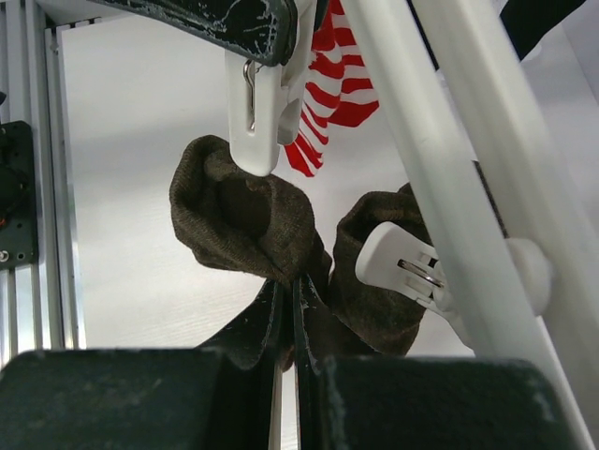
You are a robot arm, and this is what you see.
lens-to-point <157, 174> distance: 19.0 in.
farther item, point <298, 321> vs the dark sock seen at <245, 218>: The dark sock seen at <245, 218>.
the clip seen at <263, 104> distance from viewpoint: 3.8 in.
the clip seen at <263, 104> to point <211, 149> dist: 1.7 in.
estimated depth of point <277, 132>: 4.1 in.
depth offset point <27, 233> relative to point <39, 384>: 16.7 in.
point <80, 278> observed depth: 17.9 in.
